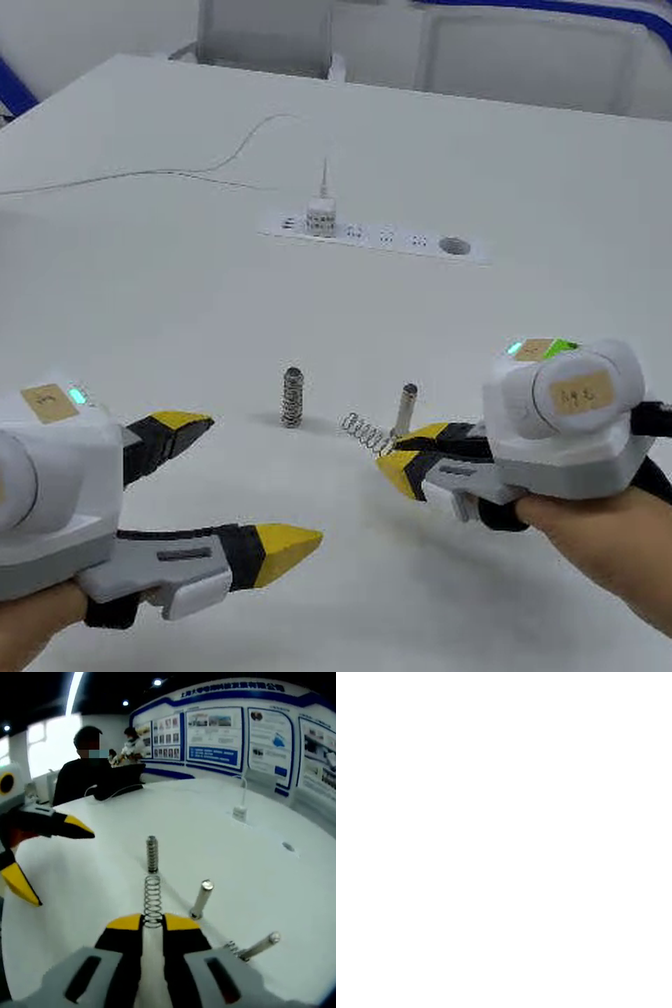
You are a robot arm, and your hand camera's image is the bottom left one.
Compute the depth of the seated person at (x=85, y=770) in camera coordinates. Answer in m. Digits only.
0.752
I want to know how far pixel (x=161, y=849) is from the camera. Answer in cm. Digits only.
25.9
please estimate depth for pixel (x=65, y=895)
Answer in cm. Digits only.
15.8
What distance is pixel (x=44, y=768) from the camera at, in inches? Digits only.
104.4
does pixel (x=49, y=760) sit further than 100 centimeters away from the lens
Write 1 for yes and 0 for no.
1
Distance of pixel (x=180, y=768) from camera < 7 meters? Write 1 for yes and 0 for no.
1
